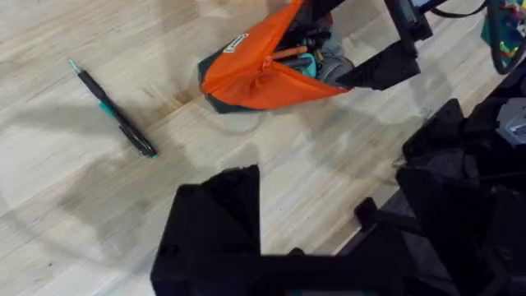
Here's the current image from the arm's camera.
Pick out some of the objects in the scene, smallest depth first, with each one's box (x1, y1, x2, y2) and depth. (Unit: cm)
1. orange pencil case: [199, 0, 350, 113], 35.2 cm
2. black pen: [69, 59, 158, 158], 37.1 cm
3. orange marker: [271, 46, 308, 60], 44.1 cm

